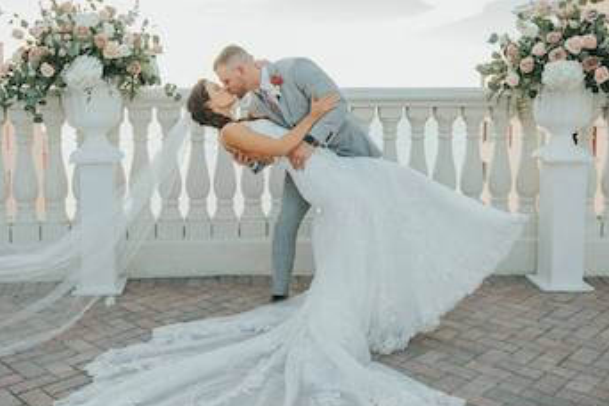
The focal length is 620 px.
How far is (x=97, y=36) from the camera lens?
4.35 m

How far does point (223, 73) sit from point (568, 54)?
2623 millimetres

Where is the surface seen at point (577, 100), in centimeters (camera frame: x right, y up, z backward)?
(209, 79, -482)

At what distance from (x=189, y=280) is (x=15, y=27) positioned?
2363 mm

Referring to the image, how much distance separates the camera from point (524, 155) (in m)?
5.29

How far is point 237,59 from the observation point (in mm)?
3849

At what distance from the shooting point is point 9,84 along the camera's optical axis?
4491mm

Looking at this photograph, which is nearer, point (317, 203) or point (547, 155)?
point (317, 203)

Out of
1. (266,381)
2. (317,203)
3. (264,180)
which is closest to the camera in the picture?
(266,381)

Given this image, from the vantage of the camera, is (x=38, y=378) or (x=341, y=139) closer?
(x=38, y=378)

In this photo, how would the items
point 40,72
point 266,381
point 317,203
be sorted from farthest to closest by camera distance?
point 40,72
point 317,203
point 266,381

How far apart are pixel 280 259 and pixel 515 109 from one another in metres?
2.38

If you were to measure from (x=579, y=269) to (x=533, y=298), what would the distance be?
57 cm

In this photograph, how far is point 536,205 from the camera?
5.39m

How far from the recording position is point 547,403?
10.5 ft

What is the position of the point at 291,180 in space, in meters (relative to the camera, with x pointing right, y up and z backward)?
(-0.10, 0.16, -4.35)

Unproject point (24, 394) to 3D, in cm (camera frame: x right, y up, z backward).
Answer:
(-143, -97, -318)

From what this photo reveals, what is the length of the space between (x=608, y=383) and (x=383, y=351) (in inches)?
46.4

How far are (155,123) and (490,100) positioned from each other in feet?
9.08

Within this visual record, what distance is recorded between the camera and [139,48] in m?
4.55

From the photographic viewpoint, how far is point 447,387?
3355mm

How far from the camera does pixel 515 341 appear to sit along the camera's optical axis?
398 centimetres

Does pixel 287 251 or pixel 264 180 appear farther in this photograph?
pixel 264 180
